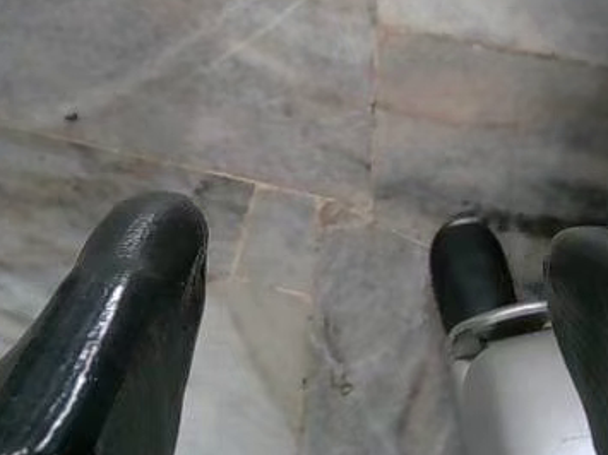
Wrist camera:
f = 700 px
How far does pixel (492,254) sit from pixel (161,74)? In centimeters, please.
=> 34.7 centimeters
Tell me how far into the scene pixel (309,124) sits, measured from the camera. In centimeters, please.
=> 64.7 centimeters
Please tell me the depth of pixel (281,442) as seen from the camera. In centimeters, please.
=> 67.5 centimeters
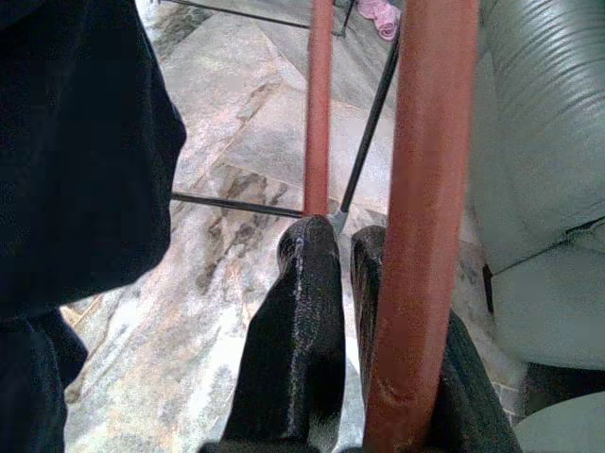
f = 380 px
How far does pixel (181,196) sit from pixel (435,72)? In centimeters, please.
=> 81.1 centimeters
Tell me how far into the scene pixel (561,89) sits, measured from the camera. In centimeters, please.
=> 59.2 centimeters
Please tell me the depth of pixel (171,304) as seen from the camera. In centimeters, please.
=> 72.1 centimeters
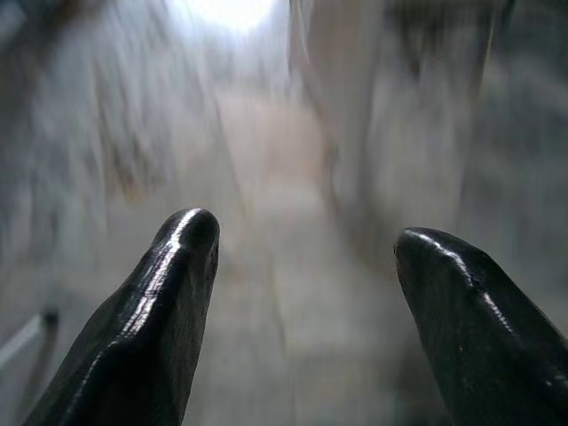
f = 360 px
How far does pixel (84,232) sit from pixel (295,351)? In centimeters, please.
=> 54.1 centimeters
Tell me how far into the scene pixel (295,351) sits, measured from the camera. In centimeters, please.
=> 68.7 centimeters
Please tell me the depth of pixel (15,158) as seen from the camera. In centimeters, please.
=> 89.7 centimeters
